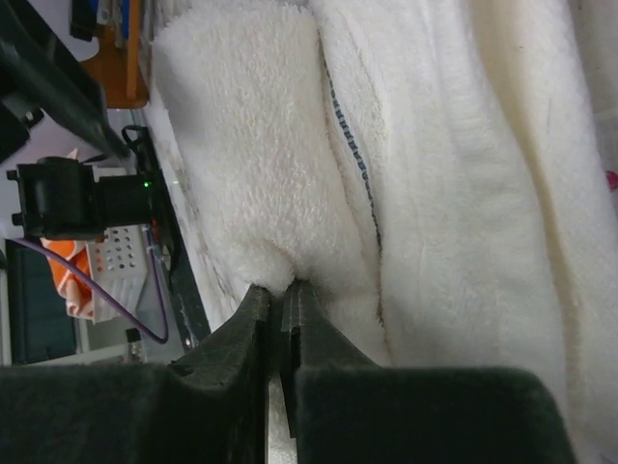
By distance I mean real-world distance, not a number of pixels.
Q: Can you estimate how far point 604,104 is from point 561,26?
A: about 2.2 centimetres
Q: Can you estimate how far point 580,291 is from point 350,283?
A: about 6.8 centimetres
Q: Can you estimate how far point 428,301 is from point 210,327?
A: about 31.1 centimetres
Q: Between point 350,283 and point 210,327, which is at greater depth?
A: point 210,327
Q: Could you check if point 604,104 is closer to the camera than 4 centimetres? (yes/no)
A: no
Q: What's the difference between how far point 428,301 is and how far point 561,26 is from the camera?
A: about 3.5 centimetres
